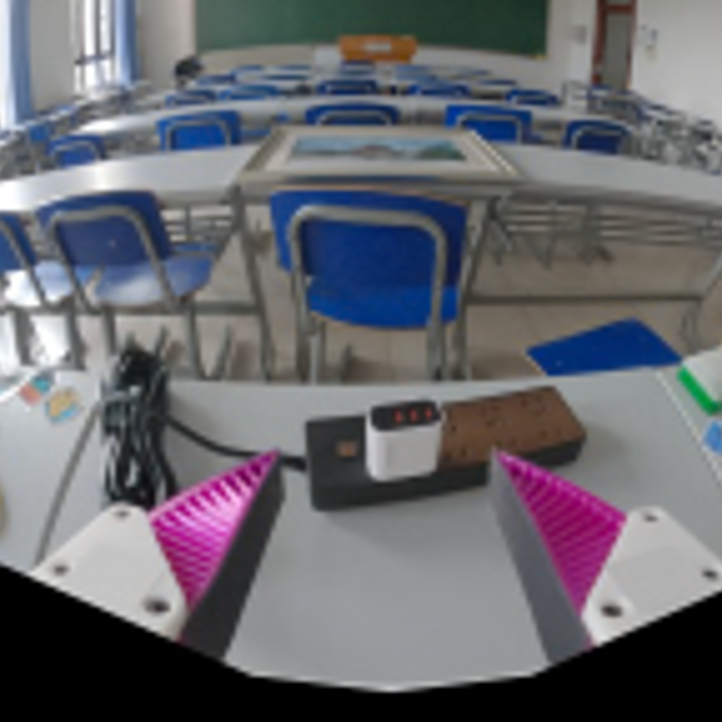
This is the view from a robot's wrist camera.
Prompt: Give me the range from the camera to the point at (77, 142).
Response: Around 1.46 m.

Prompt: Now determine: the point at (423, 22) or the point at (353, 132), which is farther from the camera?
Response: The point at (423, 22).

Prompt: Tell me the distance from the camera to the point at (82, 398).
Response: Around 0.40 m.

Prompt: How far does the camera sit from the point at (654, 132)?
Response: Around 3.26 m.

Prompt: Tell me the distance between the point at (77, 142) and the point at (353, 132).
Response: Around 1.32 m.

Prompt: How far does the point at (604, 478) lie from the point of view of this shot?
Response: Around 0.33 m.

Prompt: Distance of the point at (664, 142) from the lens?
Response: Around 3.38 m.

